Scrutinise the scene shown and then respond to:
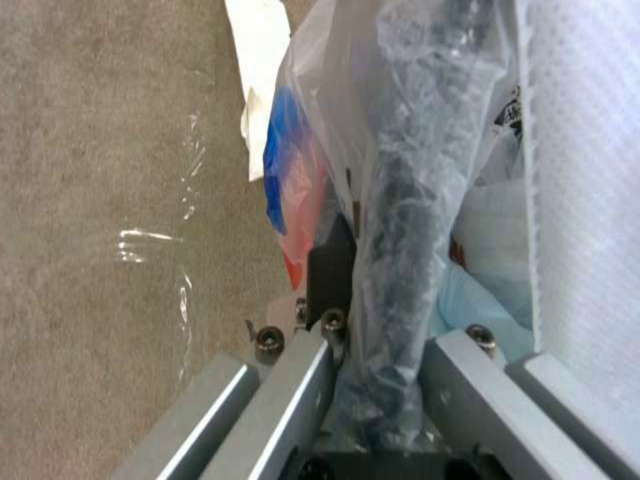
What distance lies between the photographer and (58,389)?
1.253ft

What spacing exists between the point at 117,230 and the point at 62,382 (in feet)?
0.49

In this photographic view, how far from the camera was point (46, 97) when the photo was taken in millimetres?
433

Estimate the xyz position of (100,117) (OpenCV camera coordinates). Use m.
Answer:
(-0.300, -0.128, 0.442)

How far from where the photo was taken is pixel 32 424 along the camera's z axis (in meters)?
0.37

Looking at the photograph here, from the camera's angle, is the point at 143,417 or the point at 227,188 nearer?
the point at 143,417

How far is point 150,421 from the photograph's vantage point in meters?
0.40

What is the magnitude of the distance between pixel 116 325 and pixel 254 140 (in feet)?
0.82

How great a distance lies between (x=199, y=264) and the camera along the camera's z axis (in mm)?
436

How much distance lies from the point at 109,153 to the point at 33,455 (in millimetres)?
284

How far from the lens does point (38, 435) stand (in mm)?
371

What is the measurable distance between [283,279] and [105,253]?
0.23 m

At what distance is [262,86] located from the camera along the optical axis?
0.46 m

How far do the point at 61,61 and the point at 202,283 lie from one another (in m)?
0.30

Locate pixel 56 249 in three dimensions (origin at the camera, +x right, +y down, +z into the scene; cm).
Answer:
(-33.0, 0.7, 40.6)

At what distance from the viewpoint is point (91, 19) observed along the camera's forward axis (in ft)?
1.52

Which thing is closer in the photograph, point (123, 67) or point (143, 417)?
point (143, 417)

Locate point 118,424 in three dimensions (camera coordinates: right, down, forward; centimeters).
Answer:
(-24.1, 16.5, 38.7)

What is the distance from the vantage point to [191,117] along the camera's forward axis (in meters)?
0.47

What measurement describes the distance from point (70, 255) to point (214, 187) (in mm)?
188
